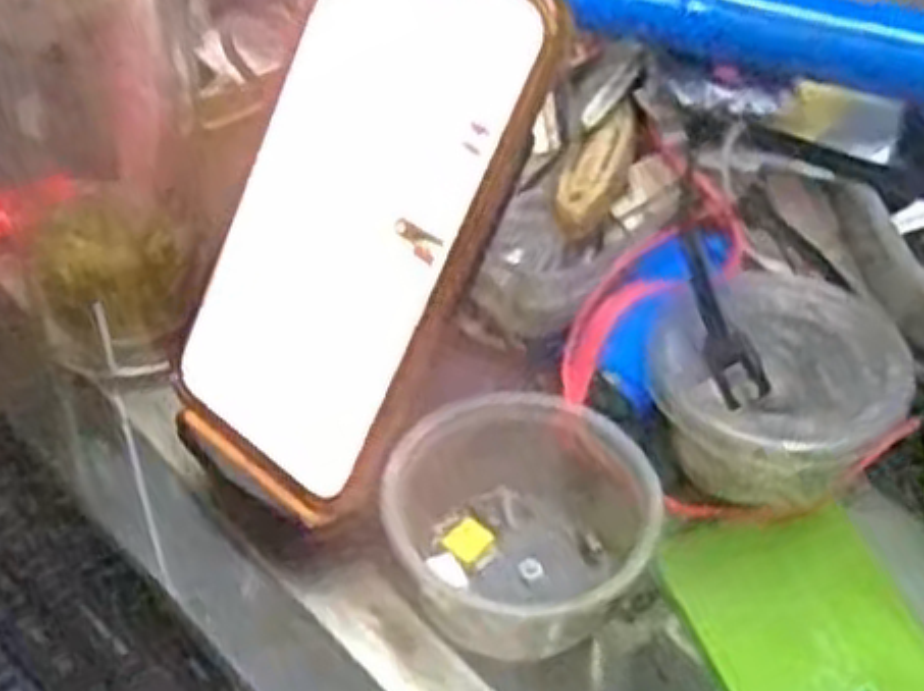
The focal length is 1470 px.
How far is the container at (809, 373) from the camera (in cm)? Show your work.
Endpoints: (650, 386), (917, 386)
True span ≈ 8.4 cm
Span in the image = 917 - 650 = 267 px
Depth = focal length · true span / span in the image = 1470 · 8.4 / 267 = 46.2 cm
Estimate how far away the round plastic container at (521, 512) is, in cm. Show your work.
Endpoints: (379, 521), (665, 521)
True span ≈ 8.4 cm
Span in the image = 665 - 379 = 286 px
Depth = focal length · true span / span in the image = 1470 · 8.4 / 286 = 43.2 cm
